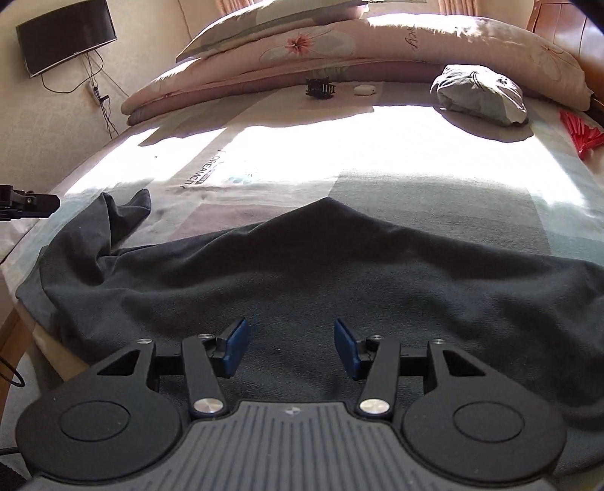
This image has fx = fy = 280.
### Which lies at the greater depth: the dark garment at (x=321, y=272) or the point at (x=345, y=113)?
The point at (x=345, y=113).

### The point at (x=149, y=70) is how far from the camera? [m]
Approx. 1.667 m.

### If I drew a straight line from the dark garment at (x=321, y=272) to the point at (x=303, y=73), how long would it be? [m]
Approx. 0.788 m.

